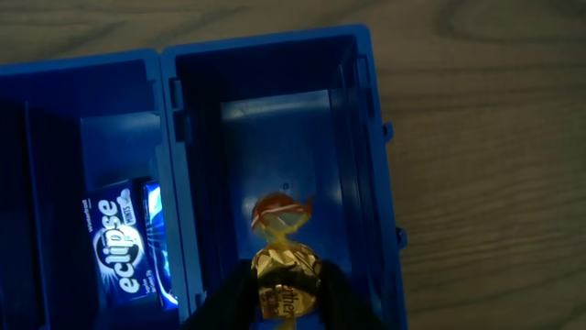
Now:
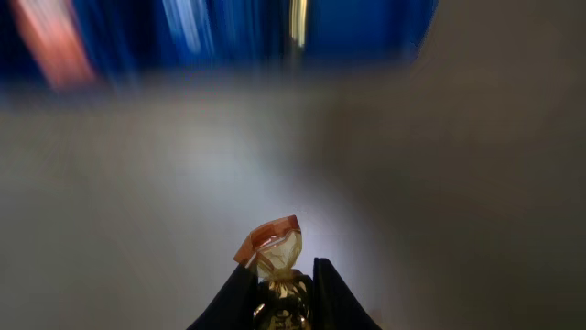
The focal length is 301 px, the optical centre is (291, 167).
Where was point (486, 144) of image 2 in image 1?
out of view
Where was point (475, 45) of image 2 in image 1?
[451, 256]
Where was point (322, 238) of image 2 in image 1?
out of view
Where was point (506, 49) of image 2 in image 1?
[482, 259]
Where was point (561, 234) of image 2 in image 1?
out of view
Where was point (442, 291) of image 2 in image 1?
out of view
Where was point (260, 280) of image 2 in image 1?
on the gripper
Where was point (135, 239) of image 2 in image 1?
out of view
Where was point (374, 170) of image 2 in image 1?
out of view
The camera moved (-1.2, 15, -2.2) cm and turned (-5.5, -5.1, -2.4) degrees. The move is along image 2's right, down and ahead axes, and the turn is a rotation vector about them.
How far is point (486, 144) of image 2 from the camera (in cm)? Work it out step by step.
In image 1: out of view, so can't triangulate
Depth by eye ≈ 24.4 cm
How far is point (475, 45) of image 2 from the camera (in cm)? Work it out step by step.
In image 1: (451, 256)
Lens distortion: small
With the camera's turn undone = (451, 256) rotated by (5.5, 5.1, 2.4) degrees = (479, 236)
Disparity in y = 236 - 45 = 191 px
Pixels from centre = 236 - 167 = 69 px
Depth = (focal length × move down - pixels from centre × move ahead) / disparity = (301 × 15 - 69 × (-2.2)) / 191 = (4515 - (-151.8)) / 191 = 4666.8 / 191 = 24.4 cm
